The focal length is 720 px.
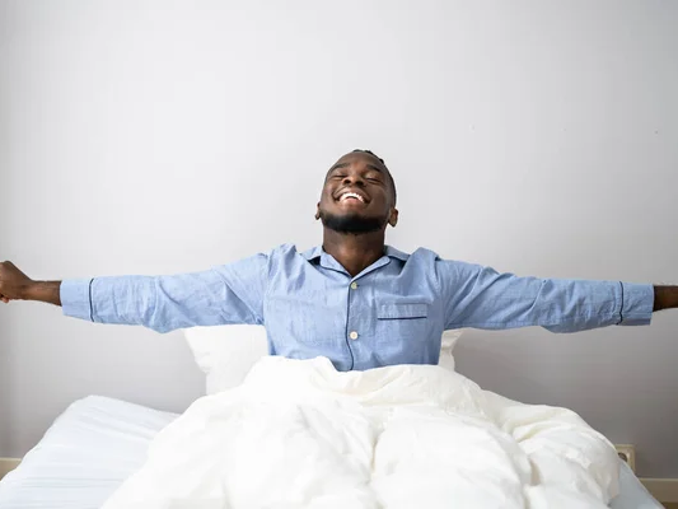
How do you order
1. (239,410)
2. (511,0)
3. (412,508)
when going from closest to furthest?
(412,508), (239,410), (511,0)

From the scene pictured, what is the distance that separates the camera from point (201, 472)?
1113 millimetres

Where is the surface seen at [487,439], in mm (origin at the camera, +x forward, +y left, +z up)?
(1175, -243, -303)

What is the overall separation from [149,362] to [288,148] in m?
0.83

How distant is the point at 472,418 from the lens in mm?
1384

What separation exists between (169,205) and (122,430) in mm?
717

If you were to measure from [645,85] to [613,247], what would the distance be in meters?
0.50

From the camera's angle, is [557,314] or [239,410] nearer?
[239,410]

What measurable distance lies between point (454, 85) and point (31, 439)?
1.80 meters

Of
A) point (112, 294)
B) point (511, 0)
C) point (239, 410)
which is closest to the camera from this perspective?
point (239, 410)

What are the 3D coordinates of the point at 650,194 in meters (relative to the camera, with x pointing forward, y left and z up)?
(2.20, -0.95, 0.18)

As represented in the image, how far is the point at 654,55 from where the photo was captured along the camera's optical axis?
7.09 ft

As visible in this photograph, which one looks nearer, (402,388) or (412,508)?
(412,508)

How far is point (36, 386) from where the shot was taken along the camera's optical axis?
2.36 m

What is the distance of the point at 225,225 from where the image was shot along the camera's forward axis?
228cm

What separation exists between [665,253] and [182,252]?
4.94 feet

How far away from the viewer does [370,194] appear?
1733 mm

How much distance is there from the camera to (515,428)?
148cm

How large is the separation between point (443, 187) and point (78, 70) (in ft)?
3.95

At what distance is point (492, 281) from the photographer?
1757 millimetres

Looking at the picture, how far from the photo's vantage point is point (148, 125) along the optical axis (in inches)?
88.7

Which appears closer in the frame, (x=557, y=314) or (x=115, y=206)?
(x=557, y=314)

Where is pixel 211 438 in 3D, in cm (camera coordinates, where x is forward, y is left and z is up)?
(122, 22, -31)
